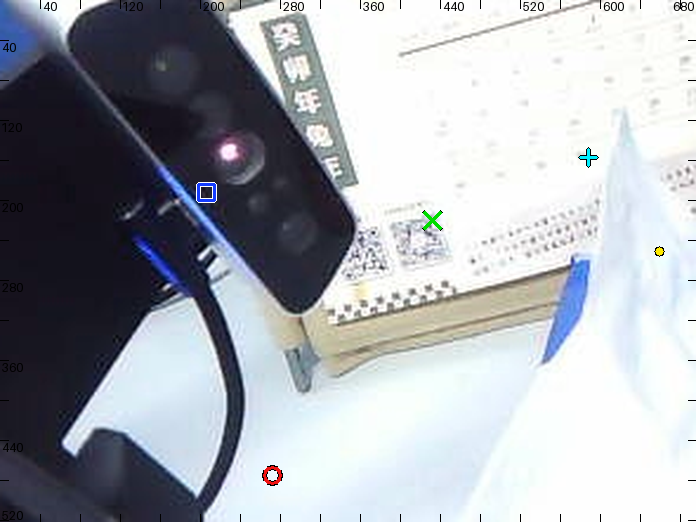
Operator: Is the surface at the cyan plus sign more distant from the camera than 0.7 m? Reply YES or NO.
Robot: NO
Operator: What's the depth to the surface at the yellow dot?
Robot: about 0.255 m
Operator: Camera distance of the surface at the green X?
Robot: about 0.369 m
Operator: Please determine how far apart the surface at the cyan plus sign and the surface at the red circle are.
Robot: about 0.147 m
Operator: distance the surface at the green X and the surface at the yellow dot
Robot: about 0.124 m
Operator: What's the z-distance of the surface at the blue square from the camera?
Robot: about 0.184 m
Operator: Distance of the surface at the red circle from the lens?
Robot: about 0.355 m
